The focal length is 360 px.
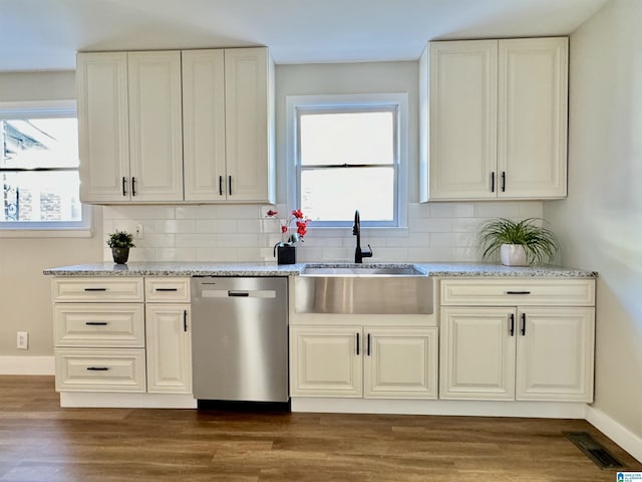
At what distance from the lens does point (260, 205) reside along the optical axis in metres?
2.80

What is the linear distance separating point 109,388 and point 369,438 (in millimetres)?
1626

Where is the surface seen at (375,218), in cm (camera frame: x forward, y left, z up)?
(284, -43, 18)

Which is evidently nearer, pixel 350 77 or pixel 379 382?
pixel 379 382

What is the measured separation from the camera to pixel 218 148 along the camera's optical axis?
2.49 meters

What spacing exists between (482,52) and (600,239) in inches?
53.7

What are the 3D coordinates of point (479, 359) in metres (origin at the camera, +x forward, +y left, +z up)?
(2.15, -0.94, -0.70)

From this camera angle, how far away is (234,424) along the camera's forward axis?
2129mm

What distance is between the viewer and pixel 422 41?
2.42 metres

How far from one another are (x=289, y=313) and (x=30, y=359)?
2275mm

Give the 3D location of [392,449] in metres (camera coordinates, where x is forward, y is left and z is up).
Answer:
(1.89, -0.37, -1.08)

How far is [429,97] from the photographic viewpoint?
95.1 inches

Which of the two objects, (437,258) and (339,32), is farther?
(437,258)

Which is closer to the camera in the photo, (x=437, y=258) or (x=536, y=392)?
(x=536, y=392)

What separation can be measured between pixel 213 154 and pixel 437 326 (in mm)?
1843

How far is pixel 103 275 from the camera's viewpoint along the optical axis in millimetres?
2264

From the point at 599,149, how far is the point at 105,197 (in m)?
3.12

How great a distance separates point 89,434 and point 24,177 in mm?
2137

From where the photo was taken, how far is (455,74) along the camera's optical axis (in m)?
2.39

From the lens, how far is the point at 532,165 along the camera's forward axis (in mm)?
2363

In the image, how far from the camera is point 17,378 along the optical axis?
282 cm
